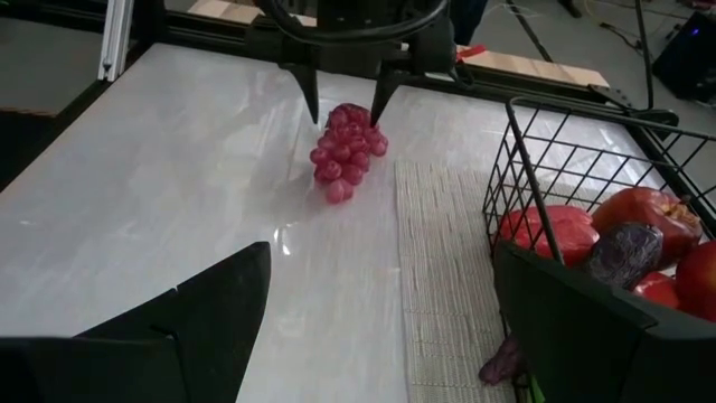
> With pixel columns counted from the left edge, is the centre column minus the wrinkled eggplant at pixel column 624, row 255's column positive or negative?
negative
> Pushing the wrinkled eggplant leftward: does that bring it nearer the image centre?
yes
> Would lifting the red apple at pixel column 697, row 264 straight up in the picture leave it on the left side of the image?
no
